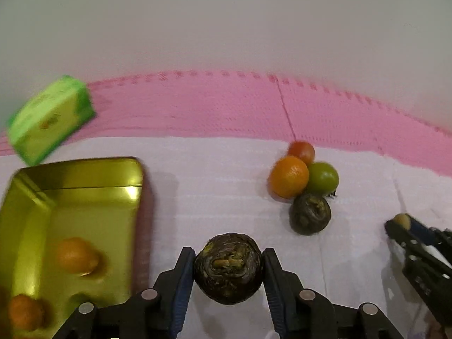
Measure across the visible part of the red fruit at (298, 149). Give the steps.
Real size ≈ 2.9 cm
Endpoints: (289, 145), (315, 157)
Apparent size = √((315 - 289)² + (157 - 145)²) = 29 px
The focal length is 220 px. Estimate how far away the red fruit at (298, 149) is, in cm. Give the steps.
Depth = focal length · real size / apparent size = 220 · 2.9 / 29 = 22.0 cm
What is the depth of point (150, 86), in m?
0.295
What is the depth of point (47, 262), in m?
0.155
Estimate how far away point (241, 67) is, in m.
0.311
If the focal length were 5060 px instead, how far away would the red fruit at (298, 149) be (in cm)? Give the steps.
Depth = focal length · real size / apparent size = 5060 · 2.9 / 29 = 506.0 cm
